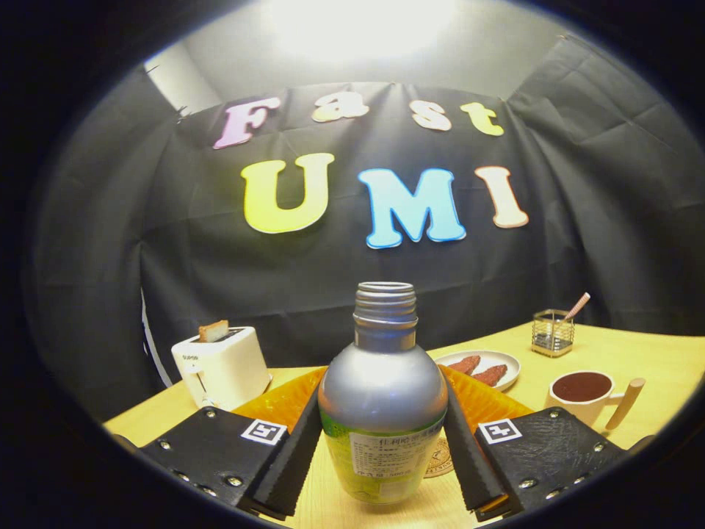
Is the separation between the bottle @ (x=382, y=397) and the camera under 40 millimeters? Answer yes or no.
=> No
I want to know how far the glossy orange tray @ (x=283, y=400) is from the camera. Use millimetres.
=> Approximately 97 millimeters
Let me know the depth of the cream toaster @ (x=222, y=364). Use millimetres.
=> Approximately 310 millimeters
